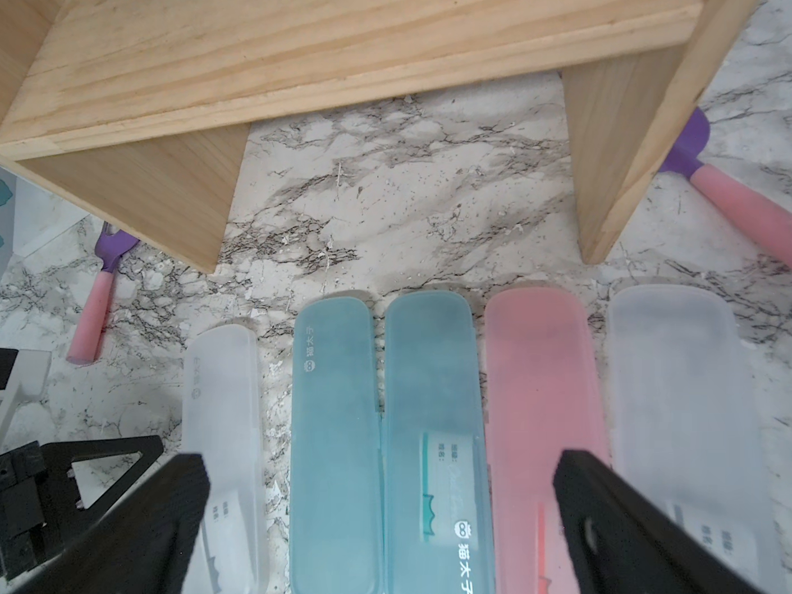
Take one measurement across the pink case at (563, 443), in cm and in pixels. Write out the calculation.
Actual span ≈ 8.1 cm
Edge pixels: (487, 449), (607, 440)
Span in the image = √((607 − 487)² + (449 − 440)²) = 120 px
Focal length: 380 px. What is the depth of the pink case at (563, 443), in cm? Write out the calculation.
Distance = focal length × actual span / span in the image = 380 × 8.1 / 120 = 25.6 cm
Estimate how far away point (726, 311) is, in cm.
25.7
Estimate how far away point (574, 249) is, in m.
0.320
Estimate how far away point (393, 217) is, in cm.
38.4
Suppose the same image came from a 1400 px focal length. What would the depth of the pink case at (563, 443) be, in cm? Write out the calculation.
Distance = focal length × actual span / span in the image = 1400 × 8.1 / 120 = 94.5 cm
